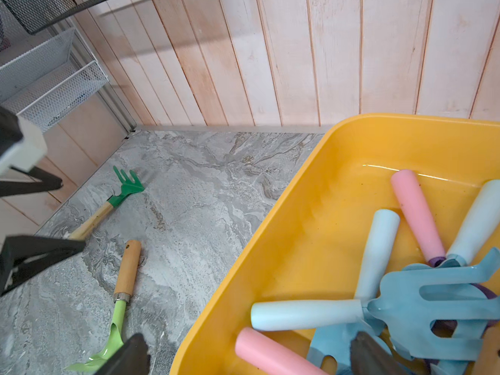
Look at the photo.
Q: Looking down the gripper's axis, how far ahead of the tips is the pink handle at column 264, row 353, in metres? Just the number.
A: 0.080
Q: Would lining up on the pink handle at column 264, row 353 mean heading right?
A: yes
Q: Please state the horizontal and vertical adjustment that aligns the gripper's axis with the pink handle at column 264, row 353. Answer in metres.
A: right 0.010, down 0.120
